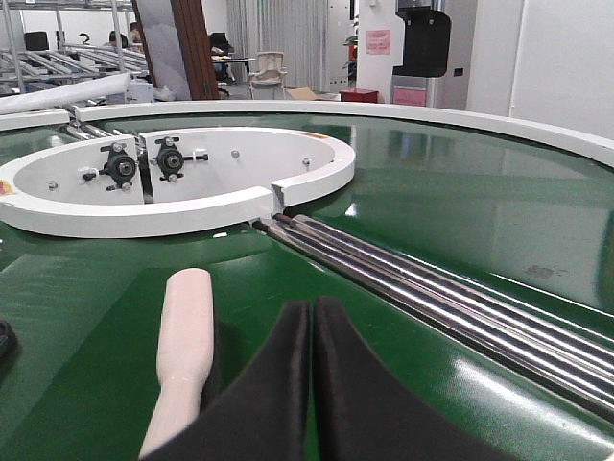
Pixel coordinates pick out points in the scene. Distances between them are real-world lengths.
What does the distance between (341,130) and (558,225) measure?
0.791 meters

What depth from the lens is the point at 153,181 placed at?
3.702 feet

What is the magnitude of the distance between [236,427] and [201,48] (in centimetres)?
215.5

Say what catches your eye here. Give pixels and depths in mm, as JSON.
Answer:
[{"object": "broom", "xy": [187, 327], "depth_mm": 334}]

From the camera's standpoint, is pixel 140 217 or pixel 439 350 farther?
pixel 140 217

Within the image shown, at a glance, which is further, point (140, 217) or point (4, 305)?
point (140, 217)

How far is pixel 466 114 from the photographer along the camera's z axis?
136.0cm

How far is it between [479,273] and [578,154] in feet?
2.155

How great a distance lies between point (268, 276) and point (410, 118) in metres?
1.076

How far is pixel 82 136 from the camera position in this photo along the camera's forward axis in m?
1.299

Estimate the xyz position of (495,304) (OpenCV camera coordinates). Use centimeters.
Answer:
(18.3, 8.8, 46.9)

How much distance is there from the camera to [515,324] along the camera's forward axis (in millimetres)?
437

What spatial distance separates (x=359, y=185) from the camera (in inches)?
33.31

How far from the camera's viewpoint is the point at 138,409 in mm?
343

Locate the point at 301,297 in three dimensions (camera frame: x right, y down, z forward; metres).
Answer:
(-0.006, 0.084, 0.484)

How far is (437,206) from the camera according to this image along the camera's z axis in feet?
2.420

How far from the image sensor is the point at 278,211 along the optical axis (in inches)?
27.72
